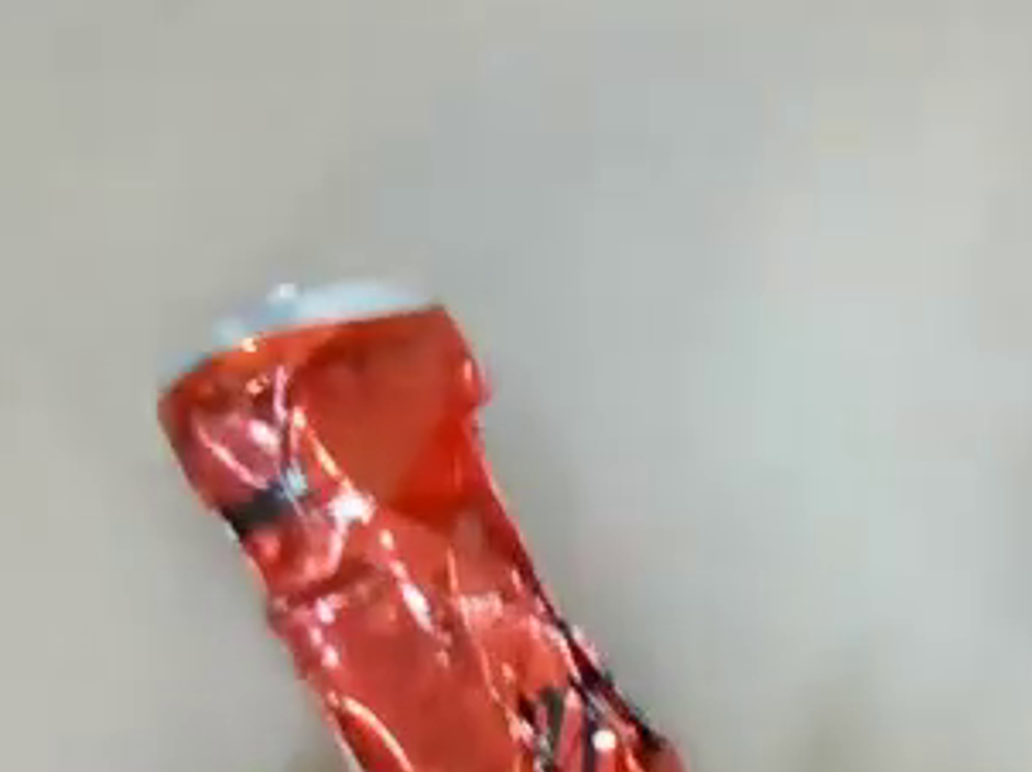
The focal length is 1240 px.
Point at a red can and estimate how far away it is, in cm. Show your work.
Position in the image: (452, 667)
Endpoints: (322, 707), (549, 595)
Size in pixels = √((549 − 322)² + (707 − 595)²) = 253 px
True size ≈ 4.3 cm
Depth = focal length × true size ÷ size in pixels = 1240 × 4.3 ÷ 253 = 21.1 cm
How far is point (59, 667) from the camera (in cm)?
22.9
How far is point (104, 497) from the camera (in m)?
0.231
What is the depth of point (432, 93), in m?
0.239
